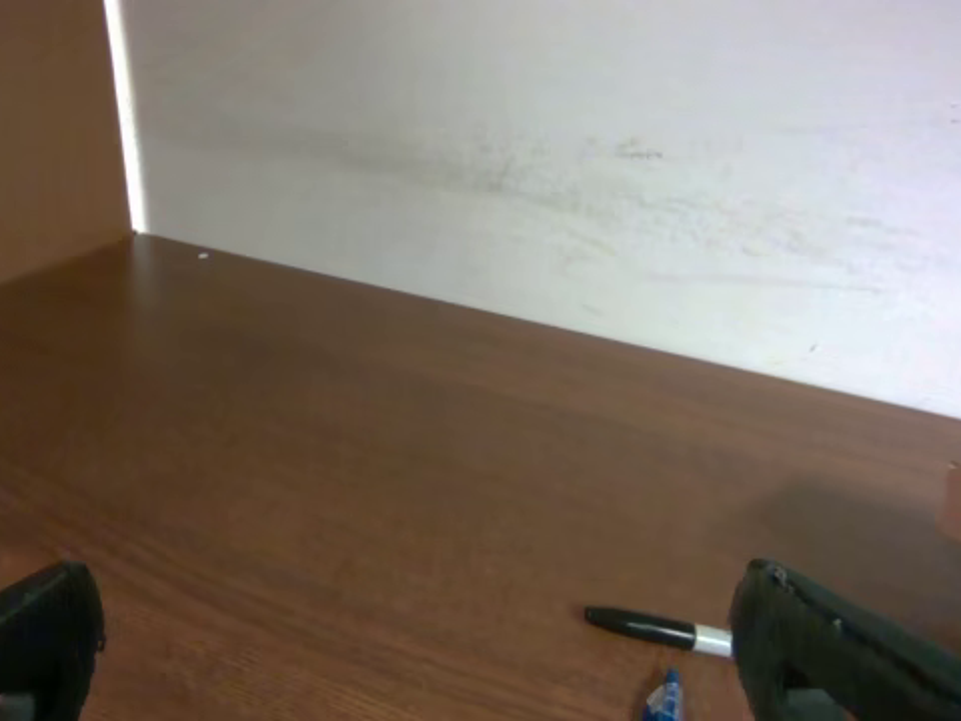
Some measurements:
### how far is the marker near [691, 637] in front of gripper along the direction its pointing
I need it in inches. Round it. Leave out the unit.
6

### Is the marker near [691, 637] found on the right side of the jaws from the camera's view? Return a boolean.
True

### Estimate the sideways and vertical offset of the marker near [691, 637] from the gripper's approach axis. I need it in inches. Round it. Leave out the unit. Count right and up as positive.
5, -7

